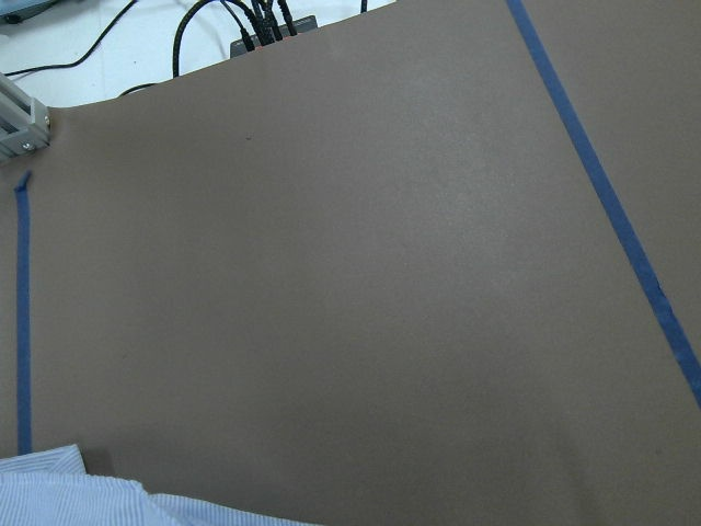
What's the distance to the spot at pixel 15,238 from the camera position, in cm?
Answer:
Roughly 38.3 centimetres.
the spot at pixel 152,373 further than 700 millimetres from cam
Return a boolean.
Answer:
false
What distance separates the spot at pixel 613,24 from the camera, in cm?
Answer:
About 35.2 centimetres from the camera.
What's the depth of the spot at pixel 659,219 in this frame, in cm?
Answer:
I'd say 30.1 centimetres.
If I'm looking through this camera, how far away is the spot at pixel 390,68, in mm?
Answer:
Somewhere near 374 millimetres.
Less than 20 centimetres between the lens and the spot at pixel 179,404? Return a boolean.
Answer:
false
